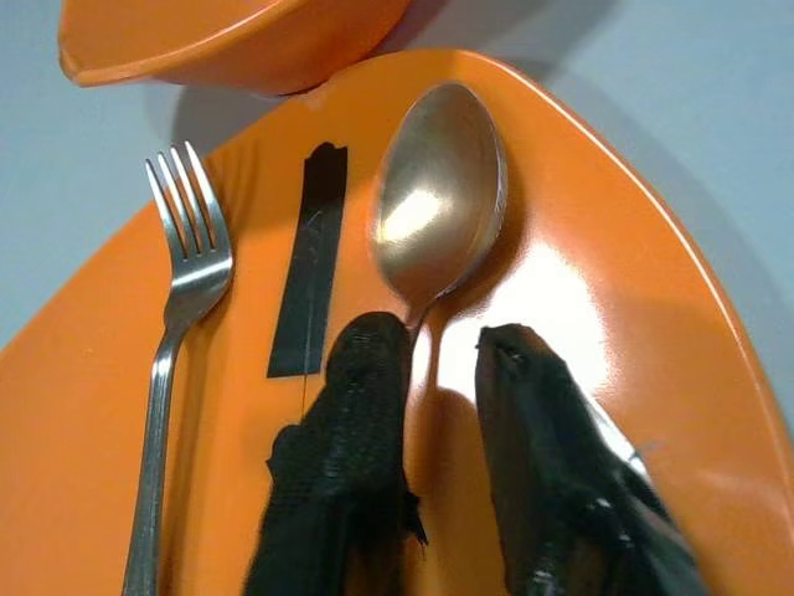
(1) how far apart the spoon and the fork
Measure in millimeters. Roughly is fine. Return JSON.
Solution: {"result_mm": 93}
(2) How much length does the spoon have? Measure in millimeters. Roughly is fine. Return JSON.
Solution: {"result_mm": 52}
(3) The spoon vs the fork, which is nearer the lens? Return JSON.
Solution: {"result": "spoon"}
